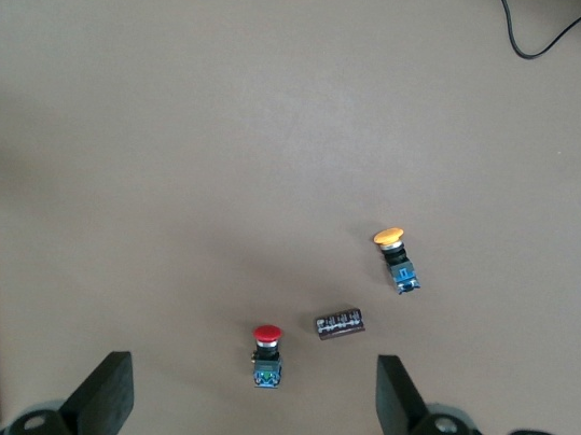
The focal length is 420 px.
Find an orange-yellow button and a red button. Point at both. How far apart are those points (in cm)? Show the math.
Orange-yellow button: pixel (389, 236), depth ≈ 52.8 cm
Red button: pixel (265, 333), depth ≈ 56.3 cm
Offset across the image ≈ 20.7 cm
Depth offset = 56.3 − 52.8 = 3.5 cm
Distance = √(offset across the image² + depth offset²) = √(20.7² + 3.5²) = 21.0 cm
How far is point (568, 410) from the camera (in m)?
0.560
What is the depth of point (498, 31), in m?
0.530
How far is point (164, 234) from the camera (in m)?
0.587
